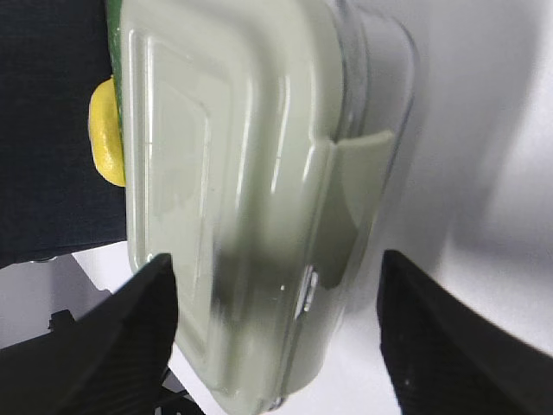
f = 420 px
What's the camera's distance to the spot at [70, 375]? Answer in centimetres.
7
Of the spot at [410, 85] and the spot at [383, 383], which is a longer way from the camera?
spot at [383, 383]
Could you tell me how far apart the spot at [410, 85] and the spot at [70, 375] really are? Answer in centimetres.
11
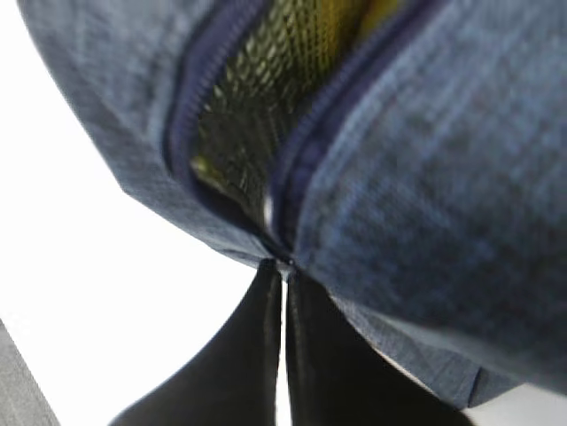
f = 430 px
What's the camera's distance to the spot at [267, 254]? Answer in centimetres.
12
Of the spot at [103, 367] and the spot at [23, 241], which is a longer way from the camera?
spot at [23, 241]
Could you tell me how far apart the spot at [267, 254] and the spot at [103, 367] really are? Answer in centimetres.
18
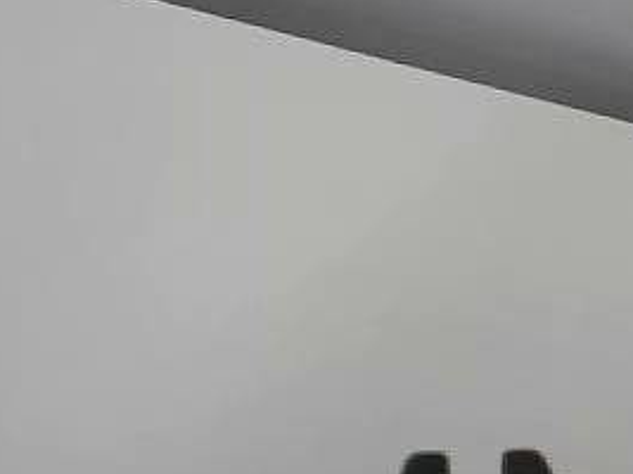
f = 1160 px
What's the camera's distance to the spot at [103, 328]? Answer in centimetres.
37
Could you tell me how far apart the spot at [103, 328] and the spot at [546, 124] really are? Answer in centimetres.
15
